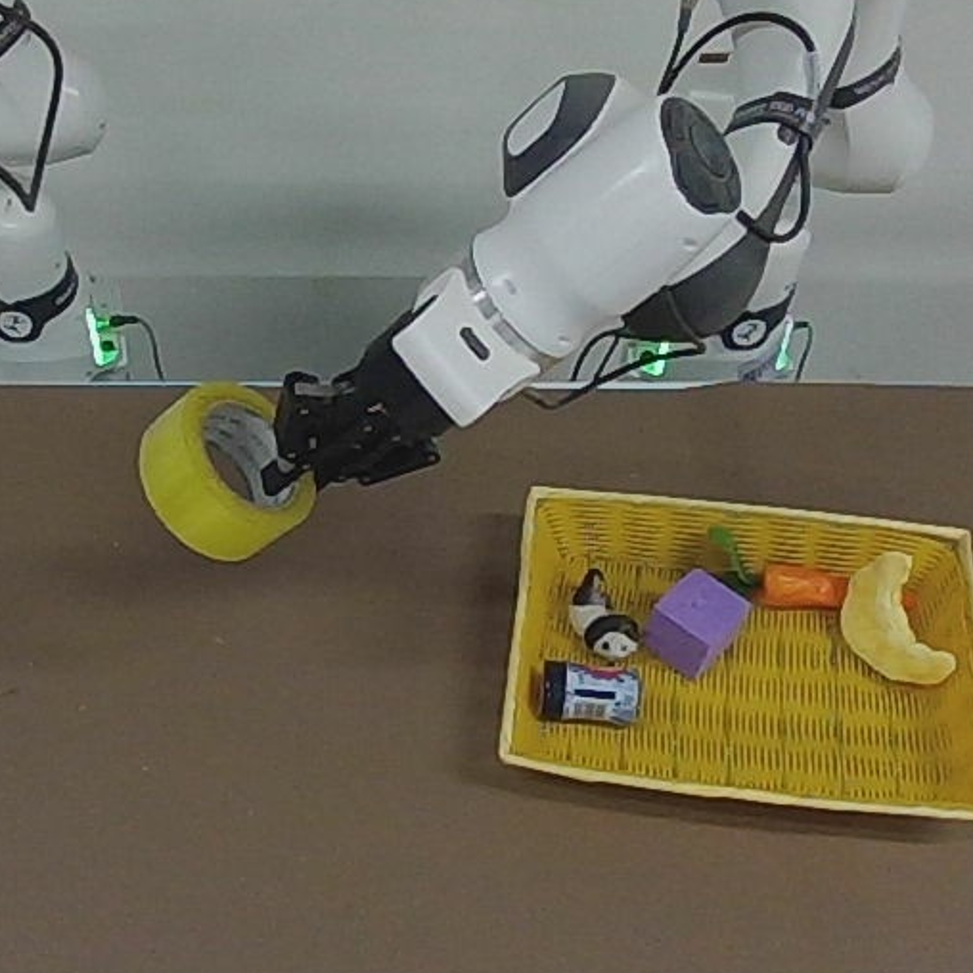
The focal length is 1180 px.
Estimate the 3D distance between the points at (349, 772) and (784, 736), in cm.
36.9
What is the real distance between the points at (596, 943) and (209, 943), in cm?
29.4
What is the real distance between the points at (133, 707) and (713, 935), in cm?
50.7
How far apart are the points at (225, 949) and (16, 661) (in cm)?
32.7
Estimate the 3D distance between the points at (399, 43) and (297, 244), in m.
0.354
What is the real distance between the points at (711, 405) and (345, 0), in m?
0.769
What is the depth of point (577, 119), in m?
0.649
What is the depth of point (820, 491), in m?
1.163
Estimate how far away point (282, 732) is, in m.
0.997
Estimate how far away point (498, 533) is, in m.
1.130
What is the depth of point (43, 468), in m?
1.176
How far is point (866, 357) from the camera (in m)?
2.064
